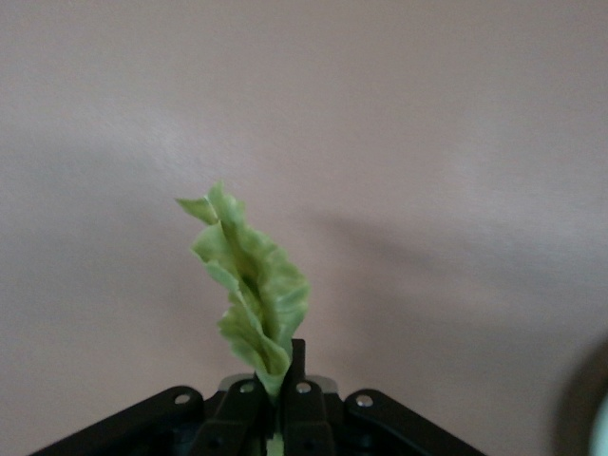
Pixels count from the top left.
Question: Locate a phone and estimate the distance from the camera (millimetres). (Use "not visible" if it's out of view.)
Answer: not visible

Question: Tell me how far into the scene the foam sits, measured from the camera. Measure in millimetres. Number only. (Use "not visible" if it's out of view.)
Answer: not visible

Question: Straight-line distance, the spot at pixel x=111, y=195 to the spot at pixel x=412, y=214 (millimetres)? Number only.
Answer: 228

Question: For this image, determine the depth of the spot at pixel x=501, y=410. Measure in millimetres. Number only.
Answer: 276

